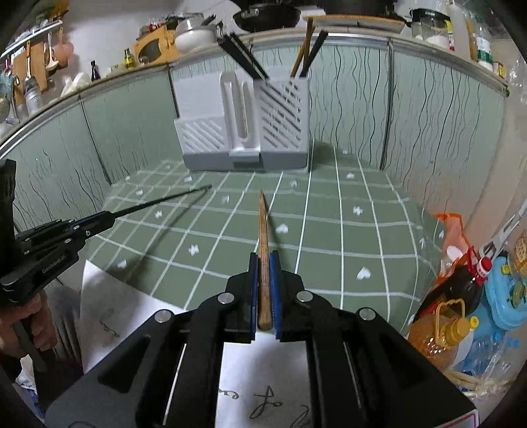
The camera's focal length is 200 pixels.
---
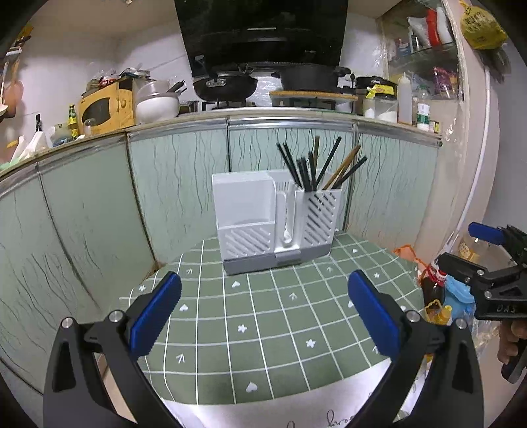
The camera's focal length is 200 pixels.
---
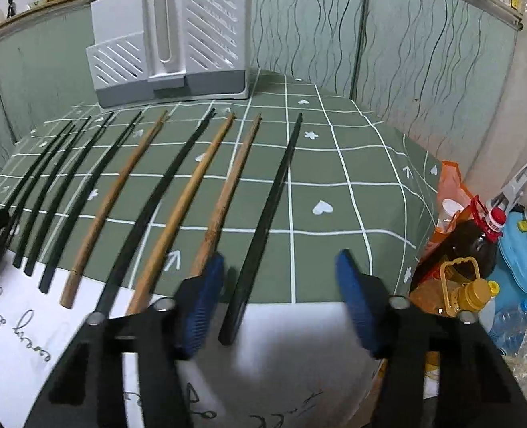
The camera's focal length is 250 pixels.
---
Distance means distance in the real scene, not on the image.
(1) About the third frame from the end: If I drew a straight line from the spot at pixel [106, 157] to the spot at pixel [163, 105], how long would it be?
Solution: around 36.0 centimetres
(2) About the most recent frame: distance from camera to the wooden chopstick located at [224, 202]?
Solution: around 17.3 centimetres
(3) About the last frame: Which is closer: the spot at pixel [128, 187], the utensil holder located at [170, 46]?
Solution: the spot at pixel [128, 187]
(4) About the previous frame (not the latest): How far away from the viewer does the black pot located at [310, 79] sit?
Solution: around 72.3 centimetres
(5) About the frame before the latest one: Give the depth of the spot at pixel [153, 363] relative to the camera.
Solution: around 20.7 centimetres
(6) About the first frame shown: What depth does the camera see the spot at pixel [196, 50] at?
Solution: around 59.7 centimetres
